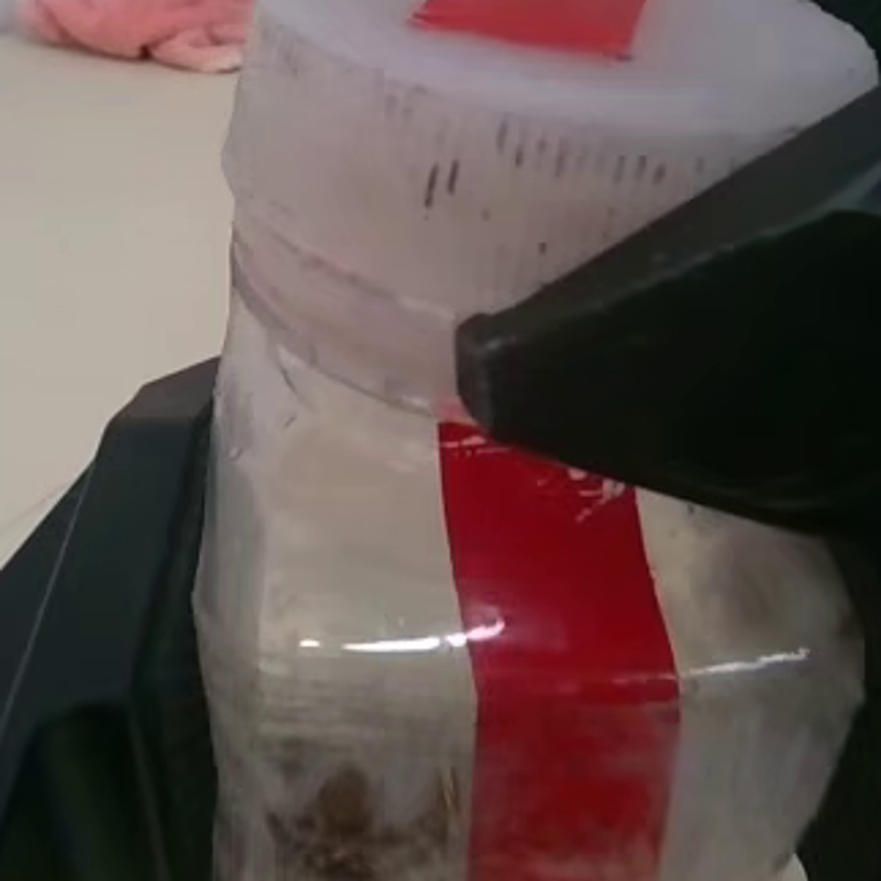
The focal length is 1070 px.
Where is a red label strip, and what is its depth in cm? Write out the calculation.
Position in the image: (557, 598)
Opposite edges: (476, 685), (675, 675)
Size in the image = √((675 − 476)² + (685 − 675)²) = 199 px
True size ≈ 1.1 cm
Distance from the camera = focal length × true size ÷ size in the image = 1070 × 1.1 ÷ 199 = 5.9 cm
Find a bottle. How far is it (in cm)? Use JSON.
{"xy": [527, 696], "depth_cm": 5.7}
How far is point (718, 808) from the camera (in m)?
0.06
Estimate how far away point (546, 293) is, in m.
0.06
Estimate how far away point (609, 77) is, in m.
0.06
